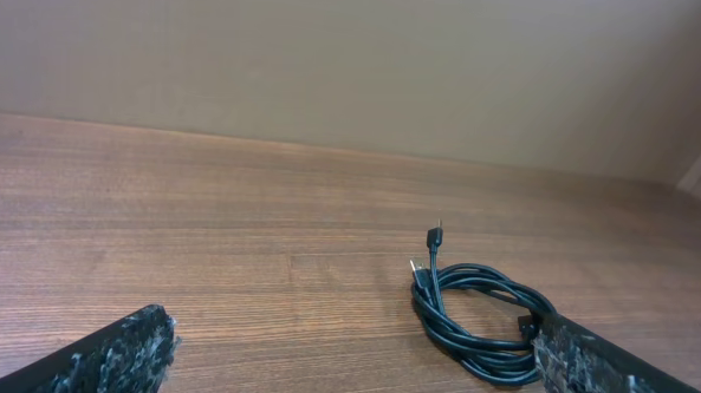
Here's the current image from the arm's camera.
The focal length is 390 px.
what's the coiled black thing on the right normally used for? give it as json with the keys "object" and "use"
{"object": "cable", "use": "connecting devices to carry power or data"}
Roughly how far is the plain beige wall at (358,51) from the point at (572,128) in the actual scene?
About 0.462 m
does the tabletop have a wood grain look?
yes, it does
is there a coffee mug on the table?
no, there's no mug anywhere in view.
